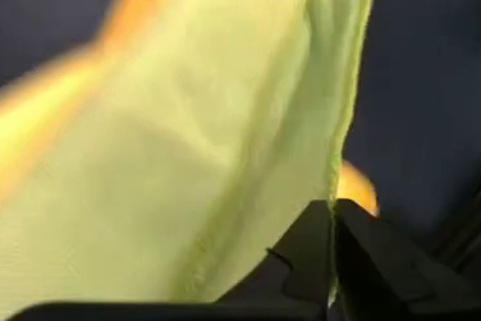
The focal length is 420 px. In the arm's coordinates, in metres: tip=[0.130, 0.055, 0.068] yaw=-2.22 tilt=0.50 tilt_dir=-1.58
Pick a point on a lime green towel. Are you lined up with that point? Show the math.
Lime green towel: pixel (261, 143)
Spot straight below the gripper: (254, 182)
Error right in the picture ~ 0.004 m
Error up in the picture ~ 0.014 m
Picture right, in the arm's axes = (cos(yaw), sin(yaw)) = (cos(-2.22), sin(-2.22)) = (-0.605, -0.797)
Picture up, in the arm's axes = (-sin(yaw), cos(yaw)) = (0.797, -0.605)
Move = error right * picture right + error up * picture up = 0.004 * (-0.605, -0.797) + 0.014 * (0.797, -0.605) = (0.009, -0.012) m
Goal = tip + move = (0.130, 0.055) + (0.009, -0.012) = (0.139, 0.043) m
Distance to move = sqrt(0.009**2 + (-0.012)**2) = 0.015 m
Lined up (within 0.02 m)? 0.015 < 0.02, so yes
